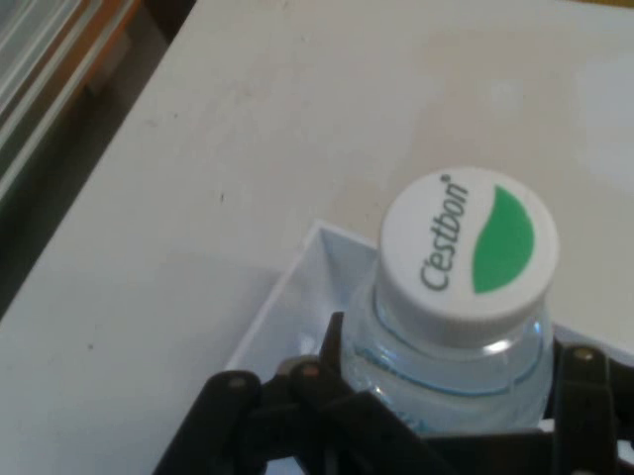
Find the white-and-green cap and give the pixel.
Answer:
(465,247)

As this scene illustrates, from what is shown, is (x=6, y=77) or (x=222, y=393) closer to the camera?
(x=222, y=393)

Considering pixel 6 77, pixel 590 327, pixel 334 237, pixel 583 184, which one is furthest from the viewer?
pixel 6 77

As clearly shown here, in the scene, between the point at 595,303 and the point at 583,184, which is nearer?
the point at 595,303

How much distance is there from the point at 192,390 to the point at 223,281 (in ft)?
0.20

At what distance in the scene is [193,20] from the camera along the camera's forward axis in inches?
17.50

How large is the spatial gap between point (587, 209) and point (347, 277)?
0.466 feet

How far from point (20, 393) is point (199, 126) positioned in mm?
191

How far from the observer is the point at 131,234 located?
36.5 centimetres

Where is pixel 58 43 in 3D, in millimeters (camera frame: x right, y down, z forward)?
(-243, -183, 569)

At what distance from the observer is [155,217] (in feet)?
1.21

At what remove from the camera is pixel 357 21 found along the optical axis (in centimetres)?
41.6

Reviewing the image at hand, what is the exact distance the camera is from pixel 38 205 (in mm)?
674

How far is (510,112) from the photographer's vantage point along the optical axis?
1.181 ft

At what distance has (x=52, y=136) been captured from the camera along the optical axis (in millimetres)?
594

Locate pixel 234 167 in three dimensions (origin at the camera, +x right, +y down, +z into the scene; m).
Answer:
(-0.052, -0.043, 0.375)

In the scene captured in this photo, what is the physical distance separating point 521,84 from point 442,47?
0.191ft

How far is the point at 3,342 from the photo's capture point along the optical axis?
13.60 inches
